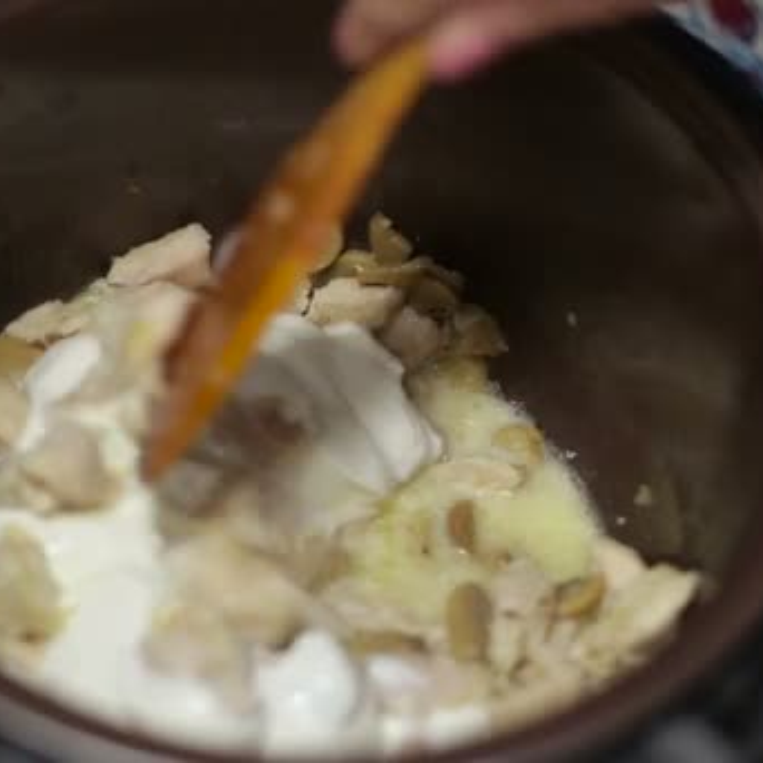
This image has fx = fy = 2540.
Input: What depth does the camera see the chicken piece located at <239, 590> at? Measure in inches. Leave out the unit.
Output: 25.7
